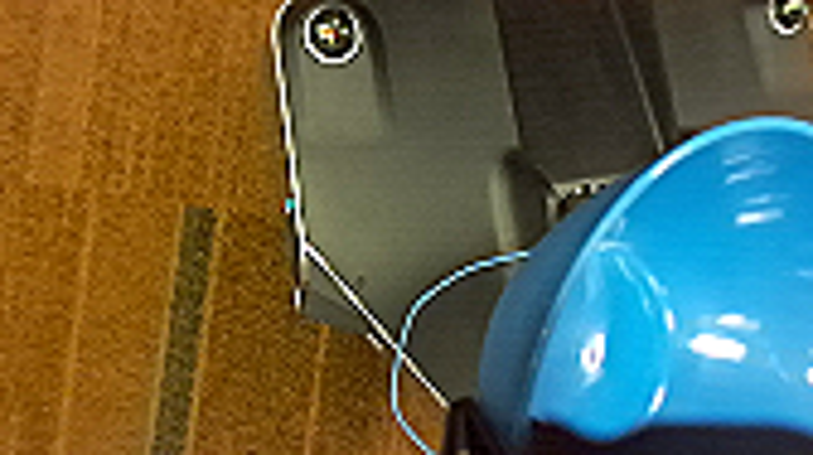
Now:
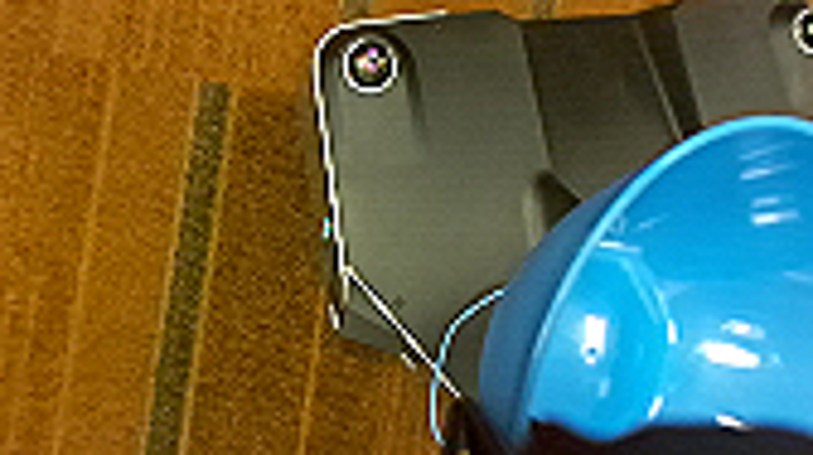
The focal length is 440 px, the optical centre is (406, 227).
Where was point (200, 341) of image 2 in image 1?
out of view
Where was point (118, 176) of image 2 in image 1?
[99, 309]
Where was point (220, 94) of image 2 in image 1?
[205, 220]
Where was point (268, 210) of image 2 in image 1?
[256, 337]
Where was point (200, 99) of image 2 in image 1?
[185, 226]
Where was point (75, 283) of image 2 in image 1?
[56, 420]
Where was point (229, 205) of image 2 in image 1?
[216, 333]
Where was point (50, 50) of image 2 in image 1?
[23, 180]
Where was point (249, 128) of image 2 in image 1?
[236, 254]
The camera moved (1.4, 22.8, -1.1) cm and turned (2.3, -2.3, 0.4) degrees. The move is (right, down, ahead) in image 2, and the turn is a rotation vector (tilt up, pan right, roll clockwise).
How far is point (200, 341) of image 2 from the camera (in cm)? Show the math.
In image 1: out of view, so can't triangulate
Estimated depth ≈ 68.3 cm
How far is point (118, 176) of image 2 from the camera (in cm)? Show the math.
In image 1: (99, 309)
Lens distortion: small
With the camera's turn undone = (99, 309) rotated by (-2.3, 2.3, -0.4) degrees = (123, 327)
Disparity in y = 327 - 176 = 151 px
Pixels from centre = 327 - 227 = 100 px
Depth = (focal length * move down - pixels from centre * move ahead) / disparity = (440 * 22.8 - 100 * (-1.1)) / 151 = (10032 - (-110)) / 151 = 10142 / 151 = 67.2 cm
